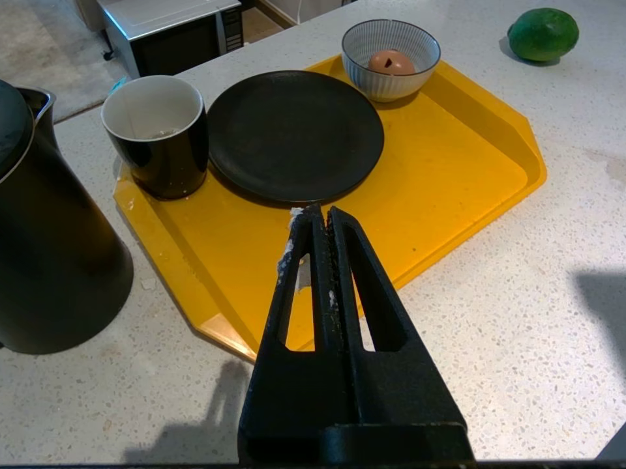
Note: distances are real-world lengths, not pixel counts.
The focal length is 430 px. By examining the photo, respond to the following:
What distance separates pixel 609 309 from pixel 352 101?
339mm

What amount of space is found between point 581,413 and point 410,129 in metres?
0.336

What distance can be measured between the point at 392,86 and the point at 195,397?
0.388 meters

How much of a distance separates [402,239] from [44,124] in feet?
1.055

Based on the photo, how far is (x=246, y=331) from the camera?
36.3cm

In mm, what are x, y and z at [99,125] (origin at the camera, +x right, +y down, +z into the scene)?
(-257, -132, 496)

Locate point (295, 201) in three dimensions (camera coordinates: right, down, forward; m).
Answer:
(-0.018, -0.034, 0.431)

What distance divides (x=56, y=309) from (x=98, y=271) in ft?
0.135

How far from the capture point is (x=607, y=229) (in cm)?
46.0

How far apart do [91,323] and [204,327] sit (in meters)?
0.098

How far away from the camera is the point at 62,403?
326mm

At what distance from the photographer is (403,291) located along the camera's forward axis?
1.325 feet

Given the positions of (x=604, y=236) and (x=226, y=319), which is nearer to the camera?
(x=226, y=319)

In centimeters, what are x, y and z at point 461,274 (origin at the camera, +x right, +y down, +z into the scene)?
(14.1, 3.8, 41.9)

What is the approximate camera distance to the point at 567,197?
482 millimetres

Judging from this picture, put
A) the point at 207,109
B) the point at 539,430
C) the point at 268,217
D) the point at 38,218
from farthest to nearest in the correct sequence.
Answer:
the point at 207,109 → the point at 268,217 → the point at 539,430 → the point at 38,218

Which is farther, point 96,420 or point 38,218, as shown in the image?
point 96,420

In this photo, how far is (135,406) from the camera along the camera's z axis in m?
0.330

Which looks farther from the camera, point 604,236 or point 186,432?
point 604,236

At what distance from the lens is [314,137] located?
0.490m

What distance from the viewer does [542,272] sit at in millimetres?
426

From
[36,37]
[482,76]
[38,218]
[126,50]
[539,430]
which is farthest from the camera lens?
[36,37]

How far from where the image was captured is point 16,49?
6.243ft
